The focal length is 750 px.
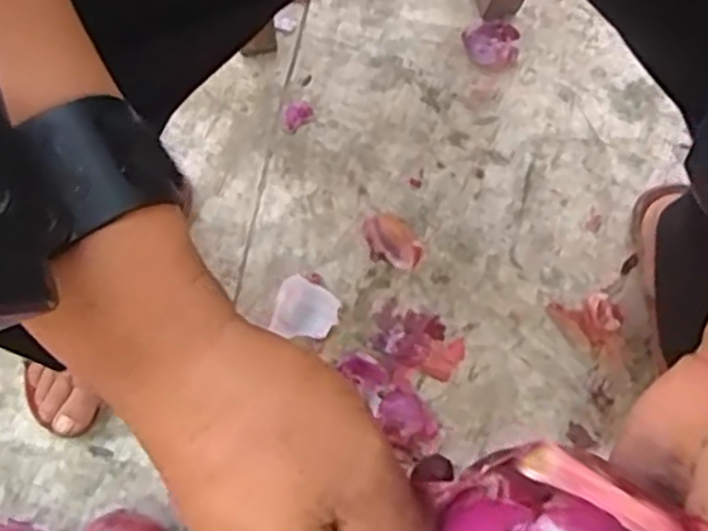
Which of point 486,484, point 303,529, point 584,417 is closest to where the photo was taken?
point 303,529

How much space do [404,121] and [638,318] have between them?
28.8 cm

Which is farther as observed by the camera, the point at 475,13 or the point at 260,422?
the point at 475,13

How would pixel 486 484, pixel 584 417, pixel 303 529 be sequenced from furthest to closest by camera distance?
1. pixel 584 417
2. pixel 486 484
3. pixel 303 529

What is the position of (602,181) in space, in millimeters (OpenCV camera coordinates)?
(242, -85, 739)

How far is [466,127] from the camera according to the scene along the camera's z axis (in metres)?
0.741

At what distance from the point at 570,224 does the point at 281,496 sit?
0.593m

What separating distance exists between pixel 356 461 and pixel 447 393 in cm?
51.4

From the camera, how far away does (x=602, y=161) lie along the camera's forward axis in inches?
29.22

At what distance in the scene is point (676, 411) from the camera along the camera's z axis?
23.3 cm

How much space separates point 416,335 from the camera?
0.695m

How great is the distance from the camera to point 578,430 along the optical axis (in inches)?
27.68

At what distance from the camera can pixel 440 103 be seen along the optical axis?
2.440 feet

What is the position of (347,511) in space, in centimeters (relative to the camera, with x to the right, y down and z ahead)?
(-0.2, 6.1, 19.9)

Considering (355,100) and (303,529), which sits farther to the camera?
(355,100)

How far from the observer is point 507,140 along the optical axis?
742 mm

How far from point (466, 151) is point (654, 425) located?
1.724 ft

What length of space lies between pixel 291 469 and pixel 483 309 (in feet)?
1.770

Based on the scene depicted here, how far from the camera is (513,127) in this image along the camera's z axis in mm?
745

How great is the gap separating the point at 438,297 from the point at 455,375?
7.3cm

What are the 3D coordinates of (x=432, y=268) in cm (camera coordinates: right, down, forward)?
(7.4, -0.1, 72.2)

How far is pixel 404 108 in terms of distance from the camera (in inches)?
29.22

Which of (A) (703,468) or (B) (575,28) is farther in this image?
(B) (575,28)
